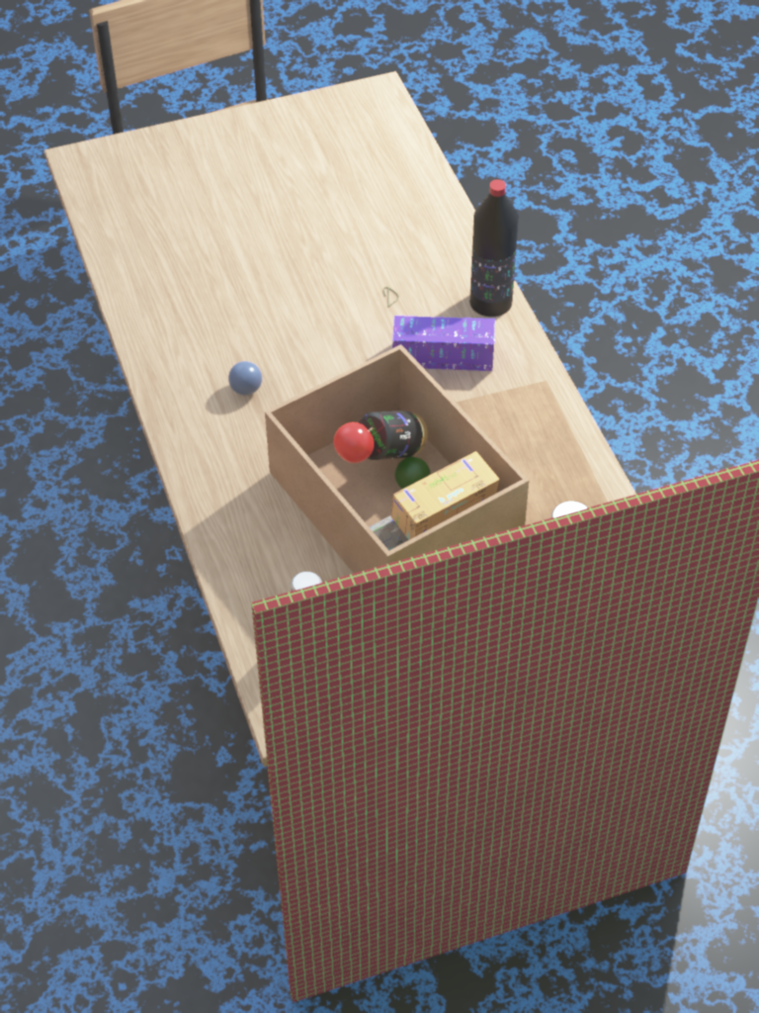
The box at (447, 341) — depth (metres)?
3.6m

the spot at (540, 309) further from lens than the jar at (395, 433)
yes

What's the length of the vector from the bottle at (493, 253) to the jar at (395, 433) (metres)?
0.5m

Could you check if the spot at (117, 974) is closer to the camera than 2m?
no

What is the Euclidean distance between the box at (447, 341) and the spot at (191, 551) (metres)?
0.7m

